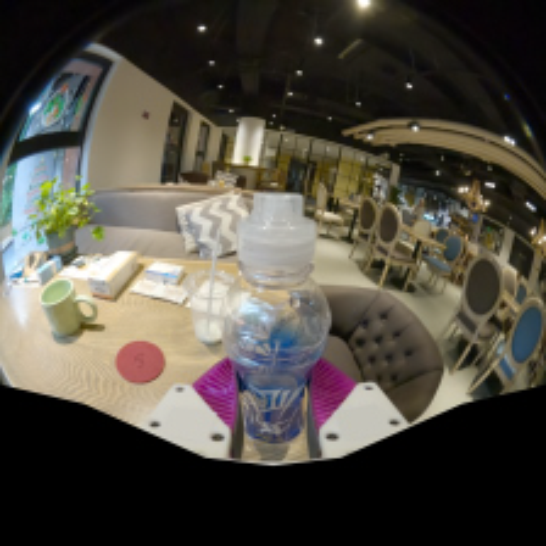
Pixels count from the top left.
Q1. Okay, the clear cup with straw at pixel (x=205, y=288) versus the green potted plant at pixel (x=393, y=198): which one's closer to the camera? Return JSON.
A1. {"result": "clear cup with straw"}

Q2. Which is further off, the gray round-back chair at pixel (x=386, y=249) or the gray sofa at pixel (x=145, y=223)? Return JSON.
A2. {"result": "gray round-back chair"}

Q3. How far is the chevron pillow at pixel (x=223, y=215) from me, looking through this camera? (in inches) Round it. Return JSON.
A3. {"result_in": 49}

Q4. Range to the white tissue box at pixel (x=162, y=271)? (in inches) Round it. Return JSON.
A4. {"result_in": 19}

